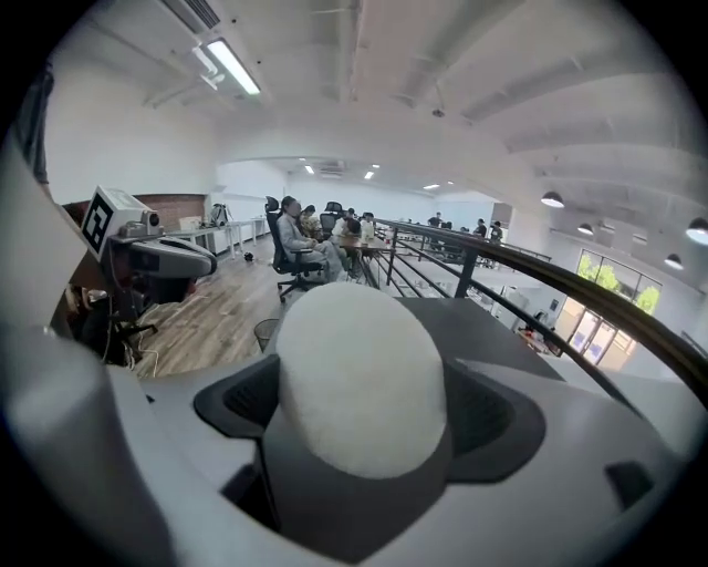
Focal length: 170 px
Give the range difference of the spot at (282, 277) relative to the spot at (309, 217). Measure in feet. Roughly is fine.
-2 ft

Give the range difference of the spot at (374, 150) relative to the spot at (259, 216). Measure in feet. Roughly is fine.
-7 ft

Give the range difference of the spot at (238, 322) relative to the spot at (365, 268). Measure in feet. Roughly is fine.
-5 ft

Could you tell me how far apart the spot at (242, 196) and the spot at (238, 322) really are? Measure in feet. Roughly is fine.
14 ft

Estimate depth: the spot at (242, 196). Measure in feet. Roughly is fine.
13 ft

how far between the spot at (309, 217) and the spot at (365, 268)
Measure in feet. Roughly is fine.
5 ft

